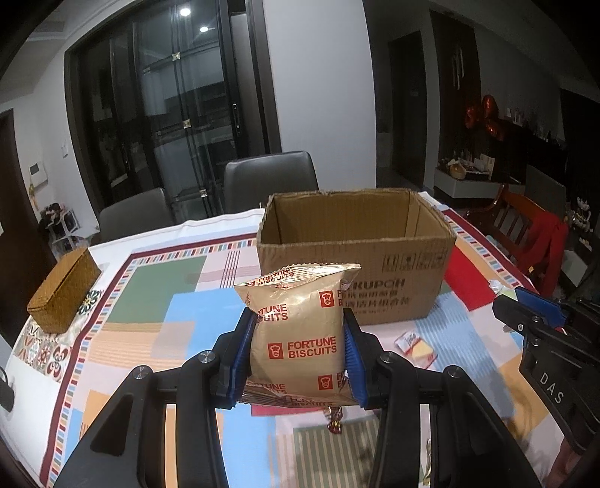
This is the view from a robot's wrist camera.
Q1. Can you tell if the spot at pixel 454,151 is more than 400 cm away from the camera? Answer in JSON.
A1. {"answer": false}

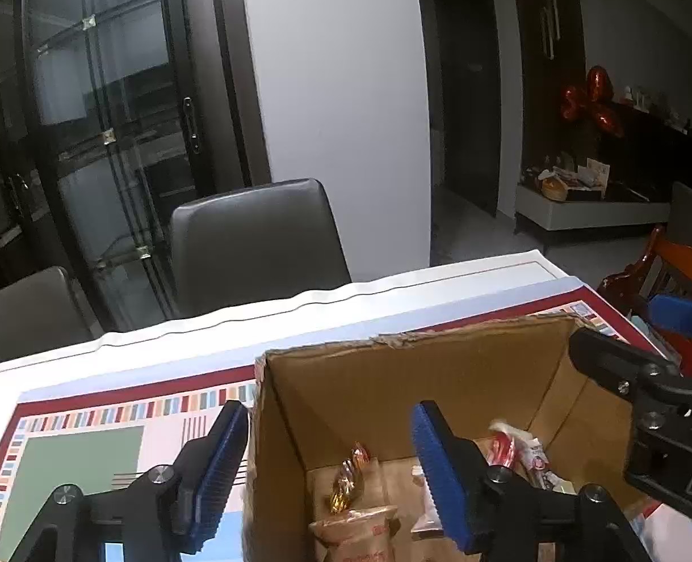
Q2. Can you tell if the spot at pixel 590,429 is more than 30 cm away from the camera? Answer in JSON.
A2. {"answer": false}

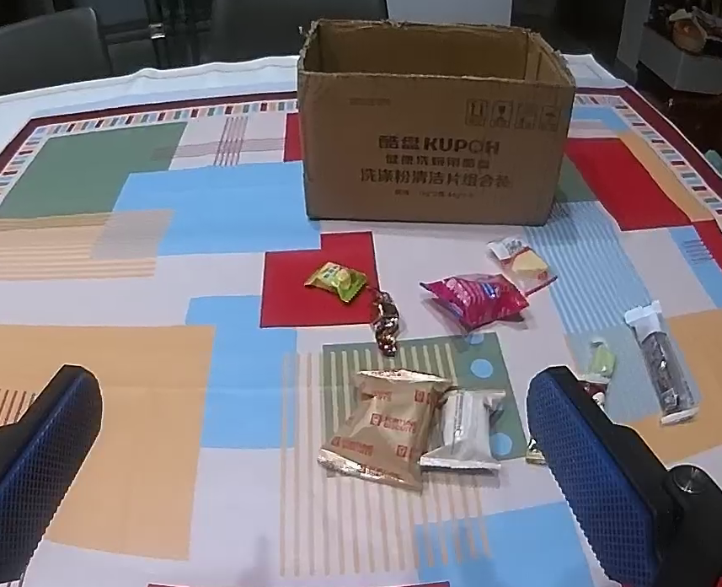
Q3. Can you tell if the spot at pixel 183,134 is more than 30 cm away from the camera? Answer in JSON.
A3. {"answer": true}

